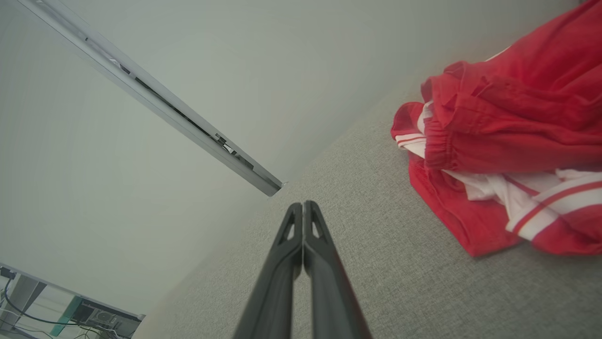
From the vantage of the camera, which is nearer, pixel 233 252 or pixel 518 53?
pixel 518 53

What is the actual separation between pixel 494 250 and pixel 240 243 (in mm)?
384

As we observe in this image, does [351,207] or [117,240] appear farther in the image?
[117,240]

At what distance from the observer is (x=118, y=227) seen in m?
0.744

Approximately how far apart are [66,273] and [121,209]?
411 millimetres

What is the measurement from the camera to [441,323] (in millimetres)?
140

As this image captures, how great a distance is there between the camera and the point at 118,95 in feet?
1.803

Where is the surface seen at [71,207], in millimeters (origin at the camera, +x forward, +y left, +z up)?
(687, 705, -121)

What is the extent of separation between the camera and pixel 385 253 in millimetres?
194

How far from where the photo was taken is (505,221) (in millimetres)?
140

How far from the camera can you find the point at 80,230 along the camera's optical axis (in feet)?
2.407

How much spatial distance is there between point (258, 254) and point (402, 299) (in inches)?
8.91

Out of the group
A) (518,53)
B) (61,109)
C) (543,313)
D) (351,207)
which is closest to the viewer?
(543,313)

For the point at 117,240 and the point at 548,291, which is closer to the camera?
the point at 548,291

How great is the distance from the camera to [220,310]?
1.082 ft

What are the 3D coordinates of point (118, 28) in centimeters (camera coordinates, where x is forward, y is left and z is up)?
(46.0, 37.3, 28.8)

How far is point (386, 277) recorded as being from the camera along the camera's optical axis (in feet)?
0.594

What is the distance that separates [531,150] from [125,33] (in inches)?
25.81

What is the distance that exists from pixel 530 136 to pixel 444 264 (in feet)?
0.312

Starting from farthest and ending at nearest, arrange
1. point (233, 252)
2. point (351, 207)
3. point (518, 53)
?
point (233, 252), point (351, 207), point (518, 53)

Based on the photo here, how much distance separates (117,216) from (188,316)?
505mm

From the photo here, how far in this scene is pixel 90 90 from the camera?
21.15 inches

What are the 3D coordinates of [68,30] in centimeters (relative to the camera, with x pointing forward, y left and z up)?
(45.7, 48.6, 29.0)
